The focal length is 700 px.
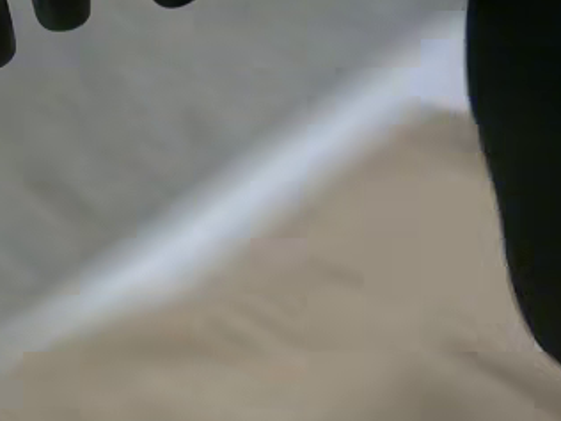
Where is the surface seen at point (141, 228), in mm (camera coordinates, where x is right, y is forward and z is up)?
(-146, 719, -19)

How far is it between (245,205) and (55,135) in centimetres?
20.3

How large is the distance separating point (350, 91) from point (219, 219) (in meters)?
0.269

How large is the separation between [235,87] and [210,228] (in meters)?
0.172

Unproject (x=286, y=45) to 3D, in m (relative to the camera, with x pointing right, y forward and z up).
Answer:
(0.005, 0.827, 0.189)

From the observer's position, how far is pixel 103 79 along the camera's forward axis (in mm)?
693

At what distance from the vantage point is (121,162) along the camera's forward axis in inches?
27.78

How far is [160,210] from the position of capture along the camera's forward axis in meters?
0.733

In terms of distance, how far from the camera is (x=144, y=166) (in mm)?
721

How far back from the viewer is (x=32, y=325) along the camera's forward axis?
0.650m

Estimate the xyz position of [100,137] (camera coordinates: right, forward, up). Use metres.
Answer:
(-0.181, 0.691, 0.073)

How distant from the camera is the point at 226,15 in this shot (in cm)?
77.8

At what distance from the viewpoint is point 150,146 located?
2.374 feet

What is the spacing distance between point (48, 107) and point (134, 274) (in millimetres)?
183

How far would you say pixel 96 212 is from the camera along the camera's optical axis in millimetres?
690

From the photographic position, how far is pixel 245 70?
31.27 inches

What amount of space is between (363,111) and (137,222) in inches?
12.07

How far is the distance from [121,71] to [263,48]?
0.588 ft
